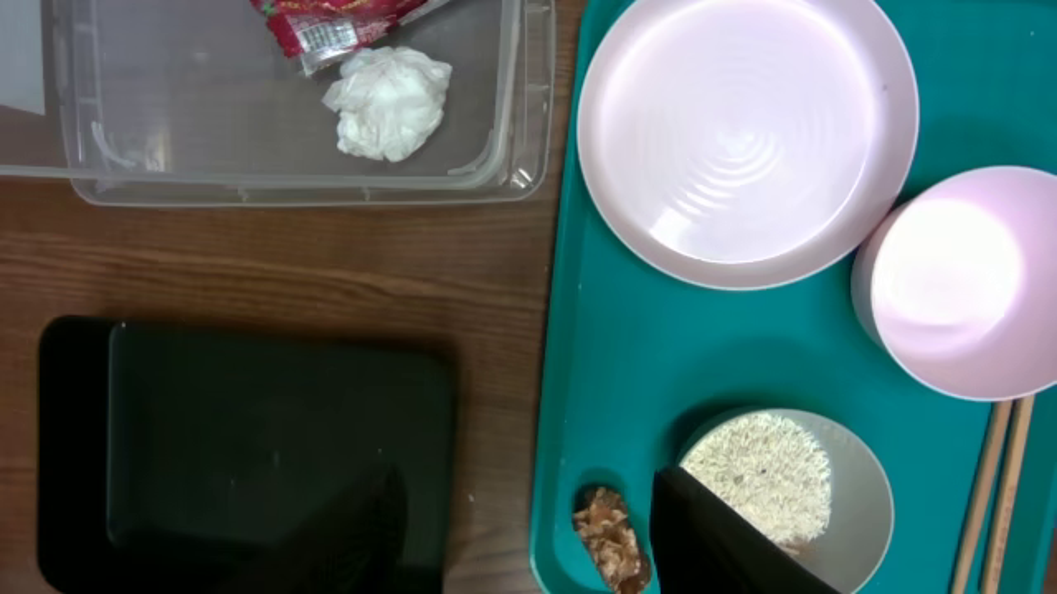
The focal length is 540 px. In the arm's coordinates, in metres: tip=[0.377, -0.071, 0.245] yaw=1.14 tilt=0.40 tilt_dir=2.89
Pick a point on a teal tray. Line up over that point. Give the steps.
Teal tray: at (669, 352)
Where the gripper would land: (558, 329)
Gap right in the picture ≈ 0.070 m
Gap up in the picture ≈ -0.013 m
Picture right, in the arm's axes = (cos(yaw), sin(yaw)) = (cos(1.14), sin(1.14)) = (0.418, 0.909)
Picture up, in the arm's axes = (-sin(yaw), cos(yaw)) = (-0.909, 0.418)
Move = gap right * picture right + gap up * picture up = 0.070 * (0.418, 0.909) + (-0.013) * (-0.909, 0.418) = (0.041, 0.058) m
New position = tip + move = (0.377, -0.071) + (0.041, 0.058) = (0.418, -0.013) m
Distance to move = sqrt(0.041^2 + 0.058^2) = 0.071 m
Lined up before moving (within 0.02 m)? 0.071 >= 0.02, so no
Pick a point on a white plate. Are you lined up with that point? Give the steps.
White plate: at (747, 131)
Where the gripper would land: (558, 329)
Gap right in the picture ≈ 0.111 m
Gap up in the picture ≈ 0.122 m
Picture right, in the arm's axes = (cos(yaw), sin(yaw)) = (cos(1.14), sin(1.14)) = (0.418, 0.909)
Picture up, in the arm's axes = (-sin(yaw), cos(yaw)) = (-0.909, 0.418)
Move = gap right * picture right + gap up * picture up = 0.111 * (0.418, 0.909) + 0.122 * (-0.909, 0.418) = (-0.065, 0.152) m
New position = tip + move = (0.377, -0.071) + (-0.065, 0.152) = (0.312, 0.081) m
Distance to move = sqrt((-0.065)^2 + 0.152^2) = 0.165 m
Lined up (within 0.02 m)? 0.165 >= 0.02, so no
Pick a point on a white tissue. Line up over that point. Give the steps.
White tissue: at (387, 96)
Where the gripper would land: (558, 329)
Gap right in the picture ≈ -0.097 m
Gap up in the picture ≈ 0.136 m
Picture right, in the arm's axes = (cos(yaw), sin(yaw)) = (cos(1.14), sin(1.14)) = (0.418, 0.909)
Picture up, in the arm's axes = (-sin(yaw), cos(yaw)) = (-0.909, 0.418)
Move = gap right * picture right + gap up * picture up = -0.097 * (0.418, 0.909) + 0.136 * (-0.909, 0.418) = (-0.164, -0.031) m
New position = tip + move = (0.377, -0.071) + (-0.164, -0.031) = (0.213, -0.102) m
Distance to move = sqrt((-0.164)^2 + (-0.031)^2) = 0.167 m
Lined up before moving (within 0.02 m)? 0.167 >= 0.02, so no
